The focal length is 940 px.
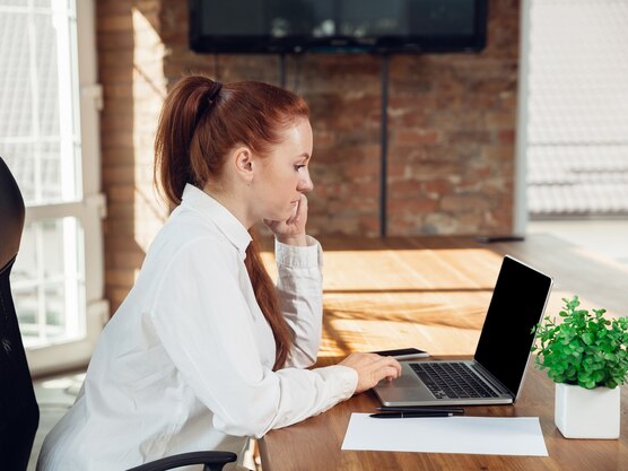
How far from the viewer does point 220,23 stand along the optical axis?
4599mm

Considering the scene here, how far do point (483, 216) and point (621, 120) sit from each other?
1434 mm

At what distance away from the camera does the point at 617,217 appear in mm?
6861

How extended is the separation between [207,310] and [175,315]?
0.05 m

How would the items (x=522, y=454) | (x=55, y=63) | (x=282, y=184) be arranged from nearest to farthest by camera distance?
(x=522, y=454) → (x=282, y=184) → (x=55, y=63)

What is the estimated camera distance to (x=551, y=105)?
5921 mm

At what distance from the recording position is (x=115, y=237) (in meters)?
4.90

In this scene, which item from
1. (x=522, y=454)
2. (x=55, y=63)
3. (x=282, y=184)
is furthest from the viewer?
(x=55, y=63)

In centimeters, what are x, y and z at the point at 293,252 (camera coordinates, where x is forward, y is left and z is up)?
(197, 4, -4)

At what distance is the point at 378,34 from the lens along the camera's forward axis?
4693 millimetres

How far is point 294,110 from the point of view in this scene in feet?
5.36

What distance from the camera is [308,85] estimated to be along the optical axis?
4965mm

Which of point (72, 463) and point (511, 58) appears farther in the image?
point (511, 58)

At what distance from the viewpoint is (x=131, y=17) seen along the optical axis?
4764 mm

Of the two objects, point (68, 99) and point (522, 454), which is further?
point (68, 99)

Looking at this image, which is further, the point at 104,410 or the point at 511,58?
the point at 511,58

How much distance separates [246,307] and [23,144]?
3331mm

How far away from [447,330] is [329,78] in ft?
9.75

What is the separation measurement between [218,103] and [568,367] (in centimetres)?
74

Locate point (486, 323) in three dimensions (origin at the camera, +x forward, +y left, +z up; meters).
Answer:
(1.87, -0.34, -0.17)

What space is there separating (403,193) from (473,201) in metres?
0.40

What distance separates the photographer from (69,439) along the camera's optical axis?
1.60m

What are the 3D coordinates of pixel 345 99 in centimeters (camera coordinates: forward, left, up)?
(501, -17, 72)
